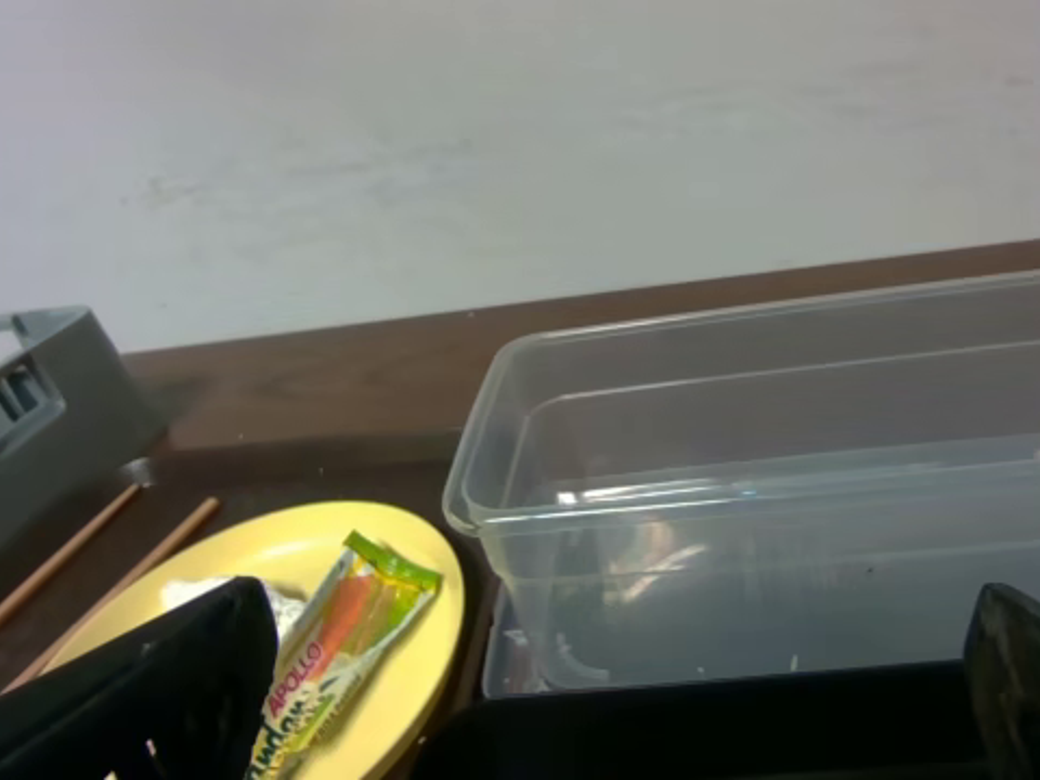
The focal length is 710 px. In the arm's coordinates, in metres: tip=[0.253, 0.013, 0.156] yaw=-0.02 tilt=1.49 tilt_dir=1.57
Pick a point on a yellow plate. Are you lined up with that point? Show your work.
Yellow plate: at (282, 549)
Going straight down, the gripper lands: below the image
Offset right in the image ≈ -0.205 m
Offset up in the image ≈ 0.210 m
Image right, in the arm's axes = (cos(yaw), sin(yaw)) = (cos(-0.02), sin(-0.02)) = (1.000, -0.020)
Image up, in the arm's axes = (-sin(yaw), cos(yaw)) = (0.020, 1.000)
Move = offset right × image right + offset up × image up = -0.205 × (1.000, -0.020) + 0.210 × (0.020, 1.000) = (-0.201, 0.214) m
New position = tip + move = (0.253, 0.013) + (-0.201, 0.214) = (0.052, 0.227) m
Distance to move = √((-0.201)² + 0.214²) = 0.294 m
Lined up (within 0.02 m)? 0.294 ≥ 0.02, so no
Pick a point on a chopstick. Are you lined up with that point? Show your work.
Chopstick: at (14, 603)
Going straight down, the gripper lands: below the image
Offset right in the image ≈ -0.352 m
Offset up in the image ≈ 0.196 m
Image right, in the arm's axes = (cos(yaw), sin(yaw)) = (cos(-0.02), sin(-0.02)) = (1.000, -0.020)
Image up, in the arm's axes = (-sin(yaw), cos(yaw)) = (0.020, 1.000)
Move = offset right × image right + offset up × image up = -0.352 × (1.000, -0.020) + 0.196 × (0.020, 1.000) = (-0.348, 0.203) m
New position = tip + move = (0.253, 0.013) + (-0.348, 0.203) = (-0.095, 0.216) m
Distance to move = √((-0.348)² + 0.203²) = 0.403 m
Lined up (within 0.02 m)? 0.403 ≥ 0.02, so no
